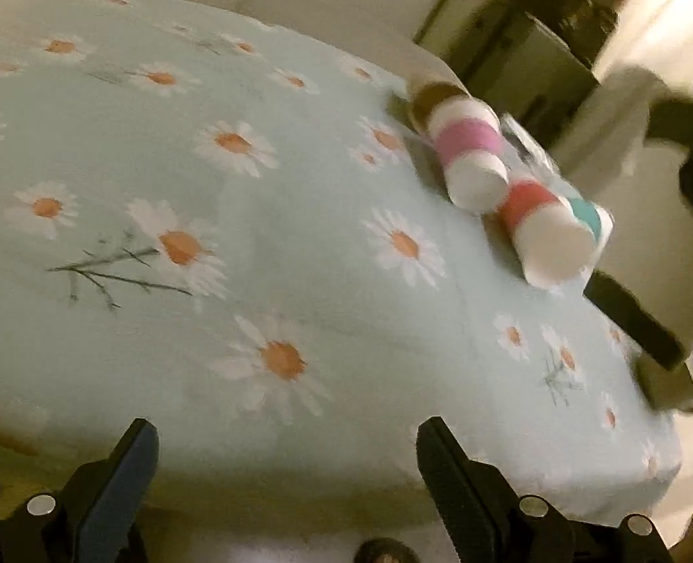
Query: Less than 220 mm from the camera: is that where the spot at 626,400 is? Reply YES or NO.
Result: NO
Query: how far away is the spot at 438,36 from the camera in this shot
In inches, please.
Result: approximately 50.8 in
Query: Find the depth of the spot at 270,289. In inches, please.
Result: approximately 7.8 in
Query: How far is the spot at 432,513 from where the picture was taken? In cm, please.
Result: approximately 16.9 cm
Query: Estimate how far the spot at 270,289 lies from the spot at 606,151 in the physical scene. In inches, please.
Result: approximately 46.2 in
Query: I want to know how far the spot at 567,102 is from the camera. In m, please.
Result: approximately 1.054 m
